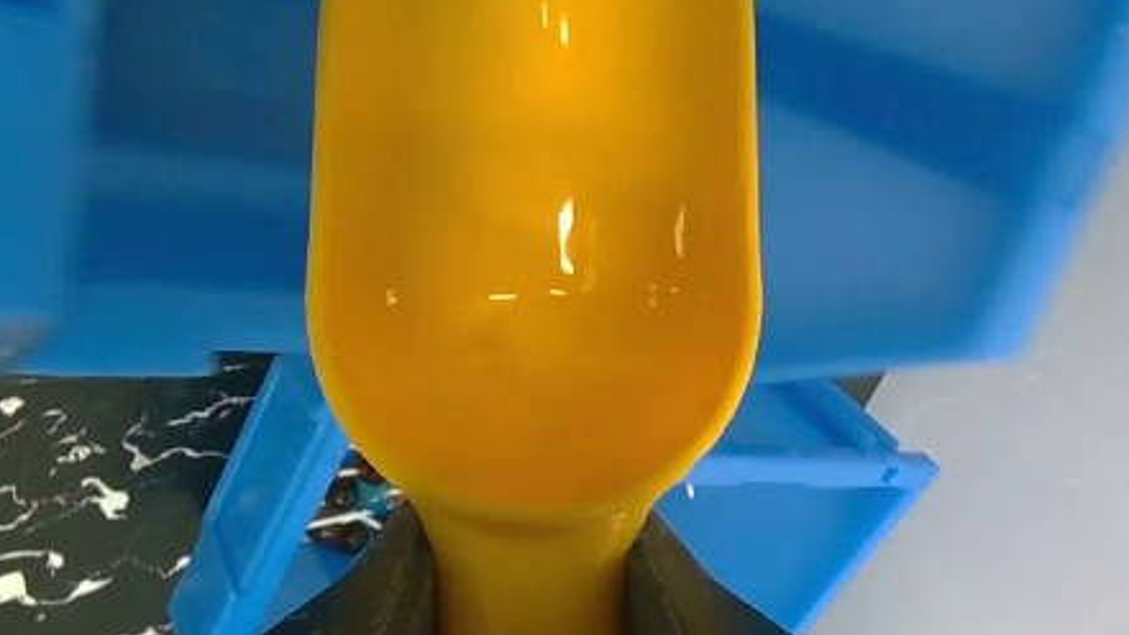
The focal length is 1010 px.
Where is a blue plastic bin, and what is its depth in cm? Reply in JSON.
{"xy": [771, 472], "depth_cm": 31.9}
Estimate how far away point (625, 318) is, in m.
0.113
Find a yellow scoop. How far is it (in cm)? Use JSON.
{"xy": [533, 252], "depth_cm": 11.1}
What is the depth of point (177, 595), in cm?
34.4
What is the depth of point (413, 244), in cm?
11.3
